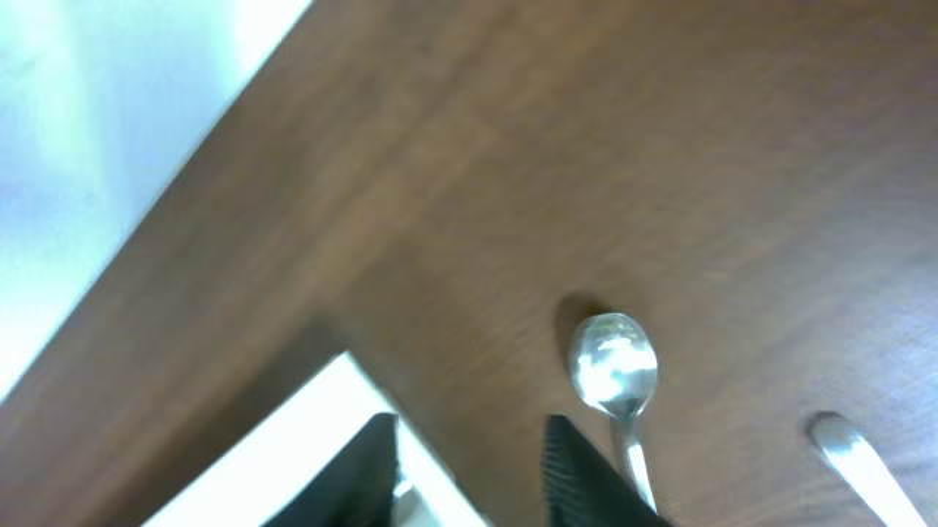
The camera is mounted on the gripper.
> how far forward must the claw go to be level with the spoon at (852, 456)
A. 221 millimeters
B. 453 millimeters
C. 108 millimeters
C
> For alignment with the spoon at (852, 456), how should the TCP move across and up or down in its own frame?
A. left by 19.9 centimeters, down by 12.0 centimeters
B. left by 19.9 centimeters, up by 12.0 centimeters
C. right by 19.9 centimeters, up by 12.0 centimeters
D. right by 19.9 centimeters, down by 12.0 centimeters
D
